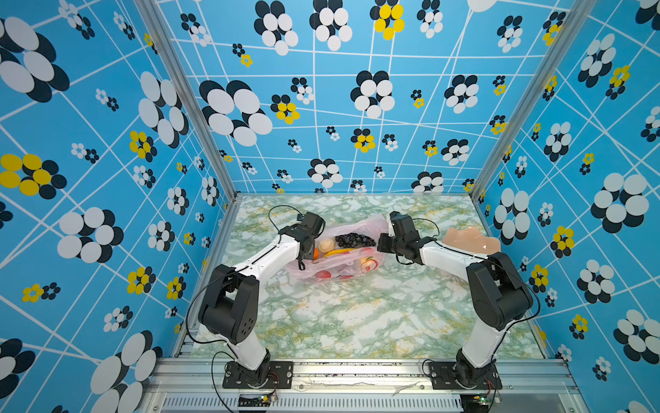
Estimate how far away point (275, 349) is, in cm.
79.9
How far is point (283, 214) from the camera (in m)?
1.155
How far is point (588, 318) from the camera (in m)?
0.704
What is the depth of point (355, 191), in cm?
125.9
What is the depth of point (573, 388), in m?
0.745
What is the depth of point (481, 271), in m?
0.503
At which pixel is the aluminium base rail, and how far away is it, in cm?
(407, 386), 73.3 cm
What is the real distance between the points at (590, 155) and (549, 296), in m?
0.452
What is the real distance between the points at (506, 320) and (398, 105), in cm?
76.6
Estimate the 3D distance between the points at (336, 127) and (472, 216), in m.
0.717
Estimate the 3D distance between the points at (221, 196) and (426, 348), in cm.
104.5
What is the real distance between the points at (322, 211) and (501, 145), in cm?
79.1
